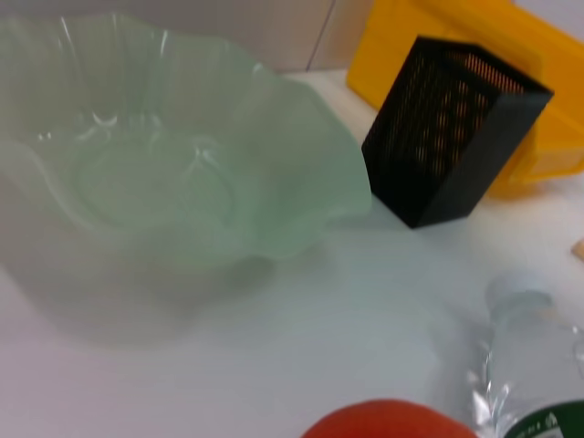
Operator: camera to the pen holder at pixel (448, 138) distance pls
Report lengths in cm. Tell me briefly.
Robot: Roughly 35cm.
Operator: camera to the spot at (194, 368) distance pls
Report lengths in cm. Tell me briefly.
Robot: Roughly 24cm.
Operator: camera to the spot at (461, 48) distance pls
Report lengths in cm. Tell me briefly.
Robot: Roughly 39cm.
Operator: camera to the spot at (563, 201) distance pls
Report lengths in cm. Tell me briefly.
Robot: Roughly 52cm.
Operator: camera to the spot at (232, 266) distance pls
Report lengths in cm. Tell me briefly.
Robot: Roughly 30cm.
